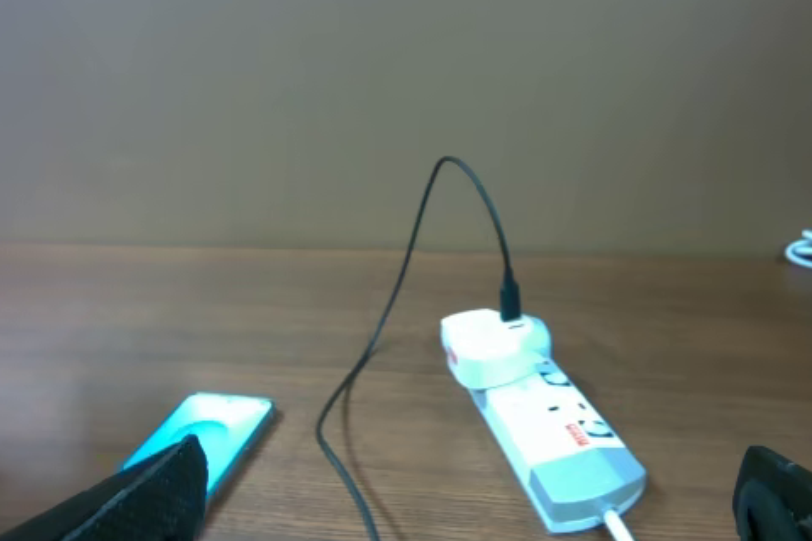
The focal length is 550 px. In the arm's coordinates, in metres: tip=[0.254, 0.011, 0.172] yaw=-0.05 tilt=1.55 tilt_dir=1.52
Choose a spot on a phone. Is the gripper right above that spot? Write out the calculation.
Phone: at (226, 418)
Spot straight below the gripper: below the image
Error right in the image ≈ -0.169 m
Error up in the image ≈ 0.222 m
Image right, in the arm's axes = (cos(yaw), sin(yaw)) = (cos(-0.05), sin(-0.05)) = (0.999, -0.050)
Image up, in the arm's axes = (-sin(yaw), cos(yaw)) = (0.050, 0.999)
Move = error right × image right + error up × image up = -0.169 × (0.999, -0.050) + 0.222 × (0.050, 0.999) = (-0.158, 0.230) m
Goal = tip + move = (0.254, 0.011) + (-0.158, 0.230) = (0.096, 0.241) m
Distance to move = √((-0.158)² + 0.230²) = 0.279 m
Lined up (within 0.02 m)? 0.279 ≥ 0.02, so no
